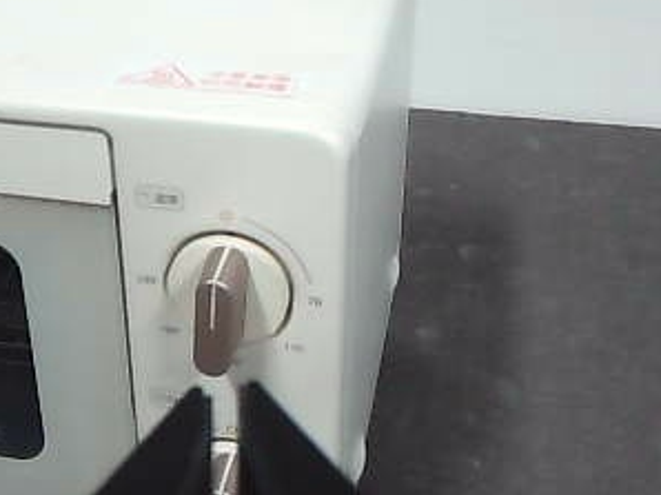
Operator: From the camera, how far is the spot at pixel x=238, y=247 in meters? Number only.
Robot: 0.27
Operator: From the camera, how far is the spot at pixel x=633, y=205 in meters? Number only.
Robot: 0.63
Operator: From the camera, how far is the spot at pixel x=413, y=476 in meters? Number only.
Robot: 0.43
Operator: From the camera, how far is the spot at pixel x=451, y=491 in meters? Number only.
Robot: 0.42
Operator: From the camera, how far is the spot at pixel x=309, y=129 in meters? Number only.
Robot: 0.25
